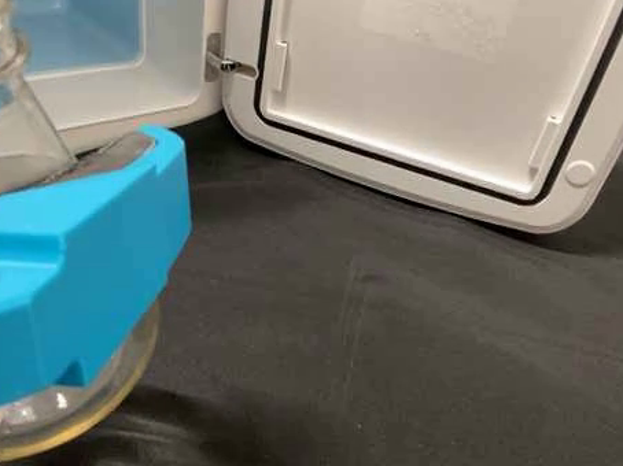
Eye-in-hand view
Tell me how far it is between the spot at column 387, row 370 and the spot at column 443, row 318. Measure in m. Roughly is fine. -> around 0.05 m
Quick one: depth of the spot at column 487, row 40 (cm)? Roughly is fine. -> around 36 cm
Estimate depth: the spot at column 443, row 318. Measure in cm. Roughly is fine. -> around 33 cm
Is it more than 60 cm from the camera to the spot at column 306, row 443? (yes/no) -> no
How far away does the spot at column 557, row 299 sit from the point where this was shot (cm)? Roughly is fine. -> around 36 cm
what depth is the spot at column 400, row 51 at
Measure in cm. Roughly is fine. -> around 38 cm
